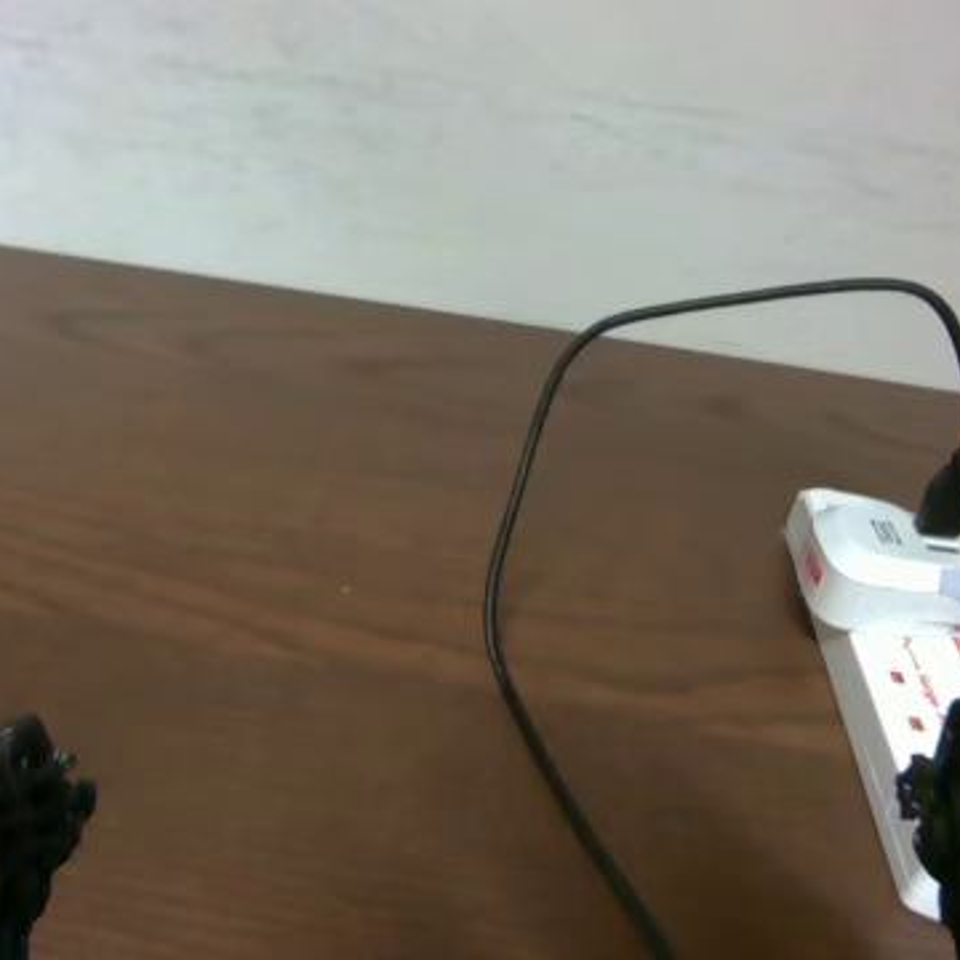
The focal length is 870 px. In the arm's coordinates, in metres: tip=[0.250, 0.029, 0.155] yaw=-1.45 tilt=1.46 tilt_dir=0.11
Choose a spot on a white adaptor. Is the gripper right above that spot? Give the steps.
White adaptor: pixel (897, 585)
Going straight down, the gripper lands: below the picture
Offset right in the picture ≈ 0.174 m
Offset up in the picture ≈ 0.204 m
Picture right, in the arm's axes = (cos(yaw), sin(yaw)) = (cos(-1.45), sin(-1.45)) = (0.121, -0.993)
Picture up, in the arm's axes = (-sin(yaw), cos(yaw)) = (0.993, 0.121)
Move = offset right · picture right + offset up · picture up = 0.174 · (0.121, -0.993) + 0.204 · (0.993, 0.121) = (0.224, -0.148) m
Goal = tip + move = (0.250, 0.029) + (0.224, -0.148) = (0.474, -0.119) m
Length of the move = √(0.224² + (-0.148)²) = 0.268 m
Lined up (within 0.02 m)? 0.268 ≥ 0.02, so no
